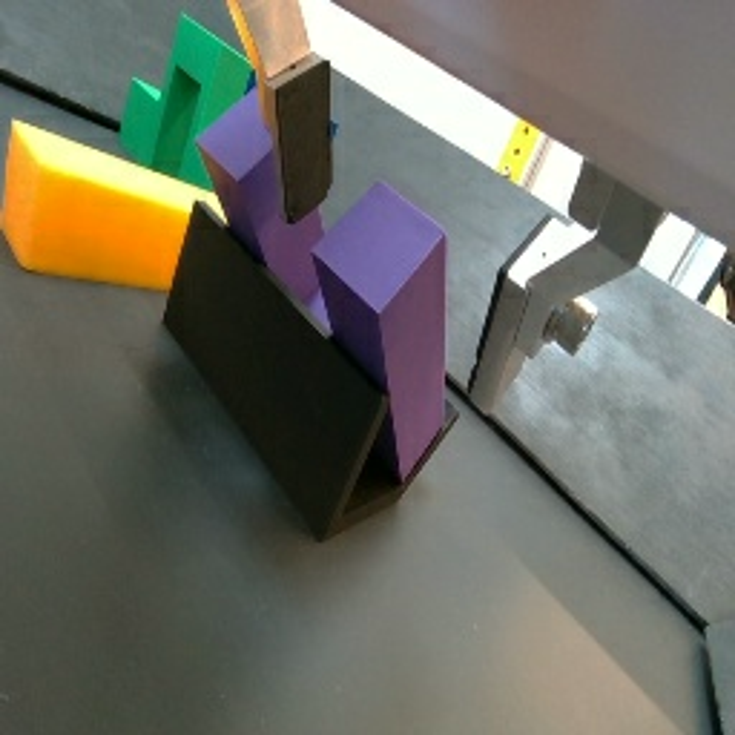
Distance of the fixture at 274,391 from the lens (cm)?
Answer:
17.7
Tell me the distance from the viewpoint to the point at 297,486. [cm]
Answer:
17.1
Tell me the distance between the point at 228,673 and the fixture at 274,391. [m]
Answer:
0.082
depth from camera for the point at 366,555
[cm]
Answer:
17.3
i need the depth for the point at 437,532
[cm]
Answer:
21.2
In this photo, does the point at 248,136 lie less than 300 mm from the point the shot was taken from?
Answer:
yep
